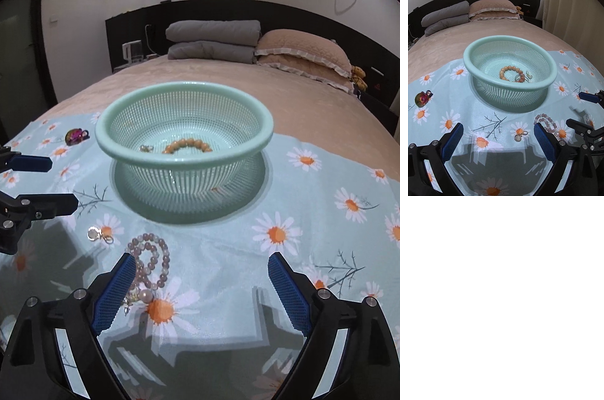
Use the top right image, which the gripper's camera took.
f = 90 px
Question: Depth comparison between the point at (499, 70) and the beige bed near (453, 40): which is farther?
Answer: the beige bed near (453, 40)

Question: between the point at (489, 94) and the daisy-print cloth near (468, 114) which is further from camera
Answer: the point at (489, 94)

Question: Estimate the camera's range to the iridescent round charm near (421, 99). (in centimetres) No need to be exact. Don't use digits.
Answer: seventeen centimetres

